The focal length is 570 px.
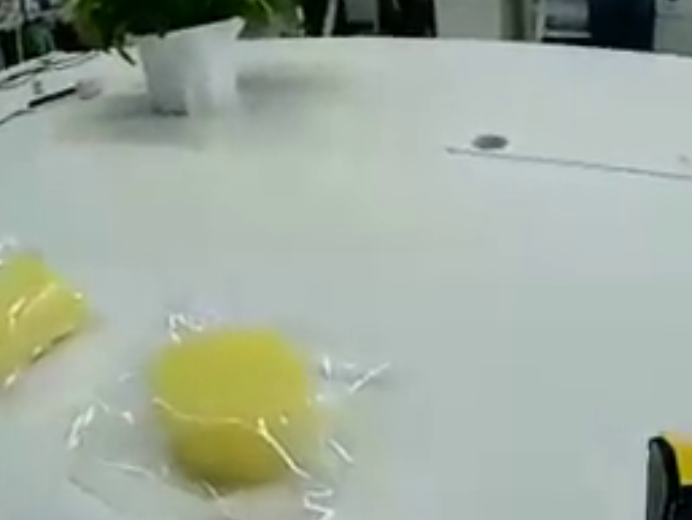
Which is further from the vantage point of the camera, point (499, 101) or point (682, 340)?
point (499, 101)

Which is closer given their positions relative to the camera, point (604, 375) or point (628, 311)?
point (604, 375)

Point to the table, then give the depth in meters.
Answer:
(577, 265), 0.374 meters

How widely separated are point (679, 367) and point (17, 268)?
1.401 ft

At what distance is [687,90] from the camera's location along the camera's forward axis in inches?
28.04

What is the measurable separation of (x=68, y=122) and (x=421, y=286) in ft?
2.455

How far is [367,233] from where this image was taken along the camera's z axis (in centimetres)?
44.2

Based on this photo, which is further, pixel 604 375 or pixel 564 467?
pixel 604 375

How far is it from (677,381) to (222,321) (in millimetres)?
275

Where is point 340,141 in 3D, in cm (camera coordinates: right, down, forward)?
(-0.6, -13.3, 62.8)

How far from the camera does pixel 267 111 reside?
0.766m

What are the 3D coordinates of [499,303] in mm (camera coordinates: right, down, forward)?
(96, 28, 348)

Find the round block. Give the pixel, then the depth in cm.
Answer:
[232,405], 23.7 cm

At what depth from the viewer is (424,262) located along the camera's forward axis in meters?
0.399

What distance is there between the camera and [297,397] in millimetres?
246

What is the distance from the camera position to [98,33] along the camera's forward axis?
731 mm

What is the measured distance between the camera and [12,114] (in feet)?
3.230

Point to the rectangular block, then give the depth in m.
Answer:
(9,311), 0.311 m

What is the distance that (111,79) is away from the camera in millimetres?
1151

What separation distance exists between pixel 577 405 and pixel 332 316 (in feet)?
0.521
